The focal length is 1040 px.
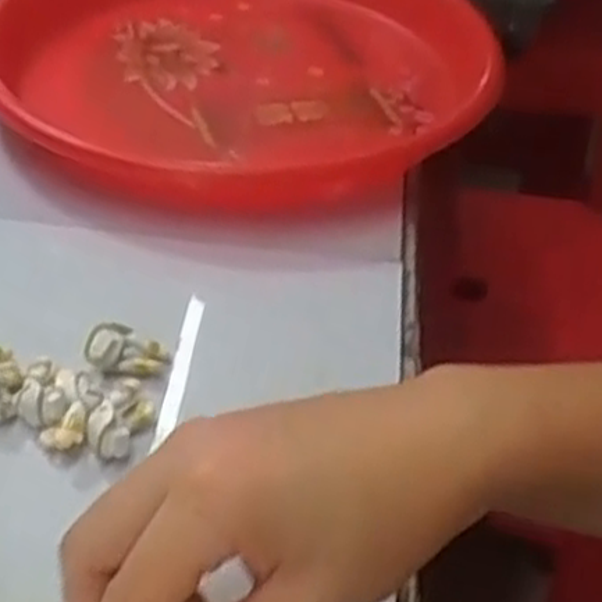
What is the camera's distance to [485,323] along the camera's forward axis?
3.046 ft

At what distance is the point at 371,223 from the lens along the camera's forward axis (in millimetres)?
498

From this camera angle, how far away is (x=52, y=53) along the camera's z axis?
571 mm

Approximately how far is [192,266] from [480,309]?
0.479 m

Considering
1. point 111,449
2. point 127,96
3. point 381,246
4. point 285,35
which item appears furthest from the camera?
point 285,35

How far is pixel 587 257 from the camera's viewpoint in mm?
944

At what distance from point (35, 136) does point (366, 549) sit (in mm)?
308

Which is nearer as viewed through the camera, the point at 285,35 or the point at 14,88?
the point at 14,88

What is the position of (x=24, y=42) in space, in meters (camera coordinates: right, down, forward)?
(-0.152, -0.141, 0.552)

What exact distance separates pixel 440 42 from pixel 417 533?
40.7 centimetres

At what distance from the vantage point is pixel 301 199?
0.493m

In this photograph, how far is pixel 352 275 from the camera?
0.486 m

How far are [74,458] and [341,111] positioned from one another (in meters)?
0.281

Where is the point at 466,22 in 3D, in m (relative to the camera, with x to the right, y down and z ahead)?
(0.096, -0.161, 0.595)

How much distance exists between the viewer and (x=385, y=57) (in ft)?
2.190

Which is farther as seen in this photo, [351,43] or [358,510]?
[351,43]

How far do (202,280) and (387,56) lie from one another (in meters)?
0.256

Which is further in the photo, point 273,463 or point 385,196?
point 385,196

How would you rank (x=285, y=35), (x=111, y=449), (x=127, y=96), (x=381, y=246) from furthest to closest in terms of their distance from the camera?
(x=285, y=35) → (x=127, y=96) → (x=381, y=246) → (x=111, y=449)

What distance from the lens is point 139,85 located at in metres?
0.589

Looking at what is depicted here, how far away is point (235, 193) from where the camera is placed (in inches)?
19.59

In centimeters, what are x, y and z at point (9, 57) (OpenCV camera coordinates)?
(-15.5, -12.9, 53.3)

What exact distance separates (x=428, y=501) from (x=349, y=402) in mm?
36
